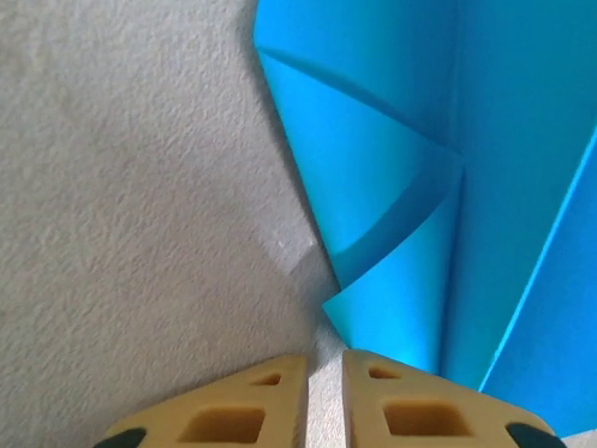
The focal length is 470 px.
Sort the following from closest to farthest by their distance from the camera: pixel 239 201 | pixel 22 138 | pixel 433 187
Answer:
pixel 22 138
pixel 239 201
pixel 433 187

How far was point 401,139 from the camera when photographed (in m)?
0.09

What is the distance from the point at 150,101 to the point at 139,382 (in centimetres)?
4.3

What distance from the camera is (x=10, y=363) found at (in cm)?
6.2

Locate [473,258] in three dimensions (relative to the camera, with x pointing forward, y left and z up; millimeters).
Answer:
(95, -36, -7)

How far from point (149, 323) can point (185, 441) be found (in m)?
0.02

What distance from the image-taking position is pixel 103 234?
2.52 inches

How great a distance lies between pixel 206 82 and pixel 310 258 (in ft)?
0.12

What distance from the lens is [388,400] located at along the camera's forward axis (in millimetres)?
72

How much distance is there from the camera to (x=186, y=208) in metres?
0.07

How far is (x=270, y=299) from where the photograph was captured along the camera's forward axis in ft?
0.28

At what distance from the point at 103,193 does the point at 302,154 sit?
31 millimetres

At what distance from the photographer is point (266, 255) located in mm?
82

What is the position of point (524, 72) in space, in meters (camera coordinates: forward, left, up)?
(0.071, -0.035, 0.024)

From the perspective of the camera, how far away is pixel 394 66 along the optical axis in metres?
0.09

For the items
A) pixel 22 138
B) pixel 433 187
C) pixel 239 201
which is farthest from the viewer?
pixel 433 187

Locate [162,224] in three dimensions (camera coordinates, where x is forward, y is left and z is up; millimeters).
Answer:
(69, 20, 0)

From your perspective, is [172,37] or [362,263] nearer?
[172,37]

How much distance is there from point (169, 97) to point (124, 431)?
0.151ft

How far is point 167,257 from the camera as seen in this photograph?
0.232 ft

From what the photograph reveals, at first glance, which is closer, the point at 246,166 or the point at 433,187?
the point at 246,166

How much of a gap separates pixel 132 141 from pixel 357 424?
49mm

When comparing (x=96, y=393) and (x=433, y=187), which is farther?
(x=433, y=187)
